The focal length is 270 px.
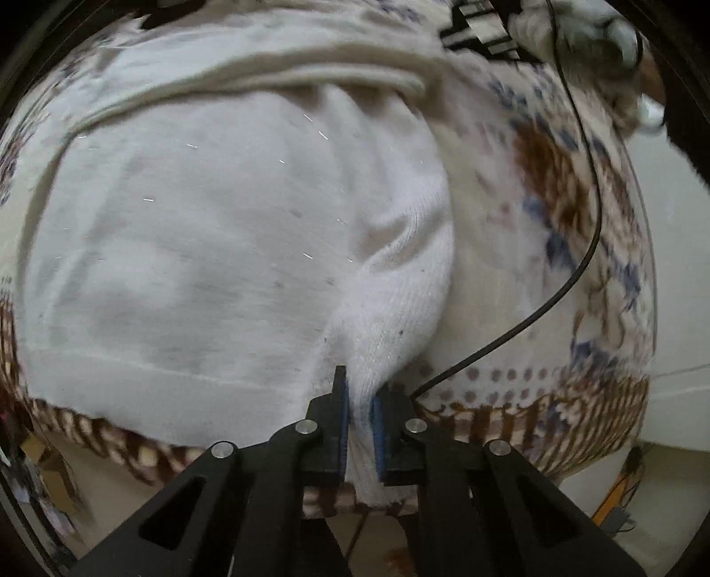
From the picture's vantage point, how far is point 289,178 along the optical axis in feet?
0.53

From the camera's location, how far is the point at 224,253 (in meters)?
0.15

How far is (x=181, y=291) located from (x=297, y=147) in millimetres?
122

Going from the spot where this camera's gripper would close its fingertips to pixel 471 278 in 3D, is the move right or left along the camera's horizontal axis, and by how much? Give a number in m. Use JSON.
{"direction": "right", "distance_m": 0.089}

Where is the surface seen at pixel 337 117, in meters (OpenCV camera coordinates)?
(-0.012, -0.137, 0.167)

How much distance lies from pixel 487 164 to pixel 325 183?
0.482 feet

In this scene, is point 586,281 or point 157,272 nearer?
point 157,272

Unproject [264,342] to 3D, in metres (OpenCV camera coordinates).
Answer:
(-0.054, 0.024, 0.154)

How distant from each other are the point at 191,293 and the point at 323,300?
0.08 m

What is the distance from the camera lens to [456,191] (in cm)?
19.3

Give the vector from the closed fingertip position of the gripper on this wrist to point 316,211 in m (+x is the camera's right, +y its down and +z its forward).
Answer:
(-0.024, -0.092, 0.034)

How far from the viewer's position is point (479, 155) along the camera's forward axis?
197mm

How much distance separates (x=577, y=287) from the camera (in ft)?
0.66

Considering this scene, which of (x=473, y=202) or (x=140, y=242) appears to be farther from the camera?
(x=473, y=202)

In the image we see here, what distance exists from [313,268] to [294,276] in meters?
0.01

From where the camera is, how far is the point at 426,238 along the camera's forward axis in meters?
0.15

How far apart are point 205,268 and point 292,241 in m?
0.06

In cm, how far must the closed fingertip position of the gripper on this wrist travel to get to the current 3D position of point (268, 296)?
6.8

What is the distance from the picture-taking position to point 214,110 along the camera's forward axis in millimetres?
152

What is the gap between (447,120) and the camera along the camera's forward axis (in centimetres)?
19.6

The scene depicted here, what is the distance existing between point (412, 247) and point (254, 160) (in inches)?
4.60

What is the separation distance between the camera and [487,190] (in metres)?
0.20

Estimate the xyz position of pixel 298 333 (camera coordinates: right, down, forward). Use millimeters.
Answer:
(-33, 19, 157)
